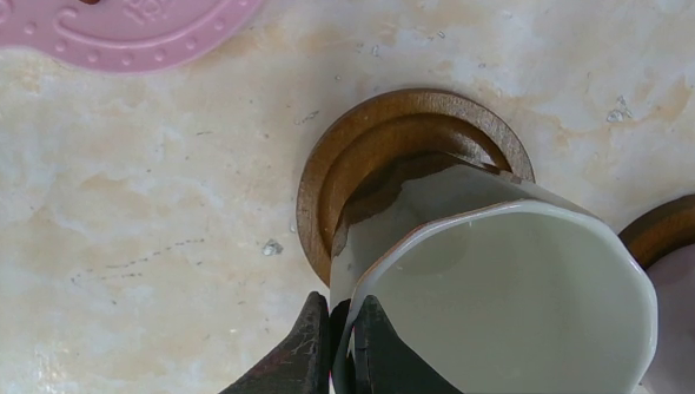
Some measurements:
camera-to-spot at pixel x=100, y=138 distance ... 22.4 centimetres.
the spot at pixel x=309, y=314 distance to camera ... 12.1 centimetres.
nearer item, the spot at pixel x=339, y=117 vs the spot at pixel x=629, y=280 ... The spot at pixel x=629, y=280.
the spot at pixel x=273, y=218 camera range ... 23.9 centimetres.
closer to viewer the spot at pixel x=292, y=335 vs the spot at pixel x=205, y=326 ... The spot at pixel x=292, y=335.
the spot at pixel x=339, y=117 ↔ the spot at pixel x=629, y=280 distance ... 13.4 centimetres.
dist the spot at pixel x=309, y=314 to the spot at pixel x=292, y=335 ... 1.5 centimetres.
